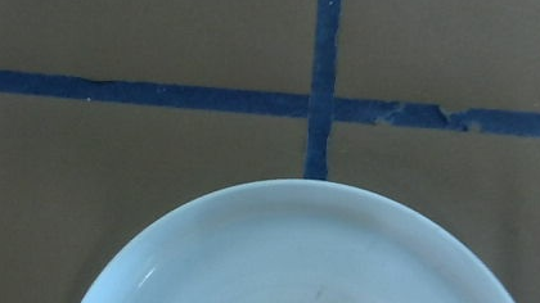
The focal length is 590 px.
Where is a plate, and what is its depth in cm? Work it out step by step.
Position in the image: (250, 258)
Edge pixels: (86, 292), (507, 292)
Size in pixels = 507 - 86 = 421 px
Real size ≈ 15.6 cm
Depth = focal length * real size / size in pixels = 590 * 15.6 / 421 = 21.9 cm
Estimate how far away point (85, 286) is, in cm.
24.3
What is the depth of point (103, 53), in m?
0.251
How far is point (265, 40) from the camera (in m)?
0.244
